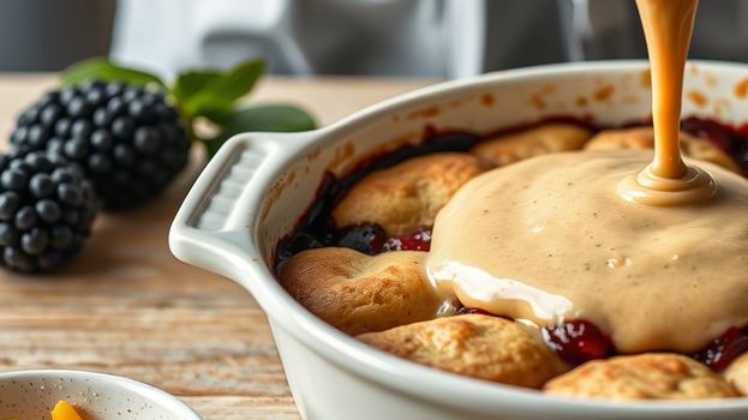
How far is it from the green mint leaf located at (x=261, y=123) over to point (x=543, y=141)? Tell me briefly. 3.9 in
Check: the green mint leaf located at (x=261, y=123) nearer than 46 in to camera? Yes.
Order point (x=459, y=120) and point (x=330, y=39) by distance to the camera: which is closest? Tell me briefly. Point (x=459, y=120) is closer to the camera.
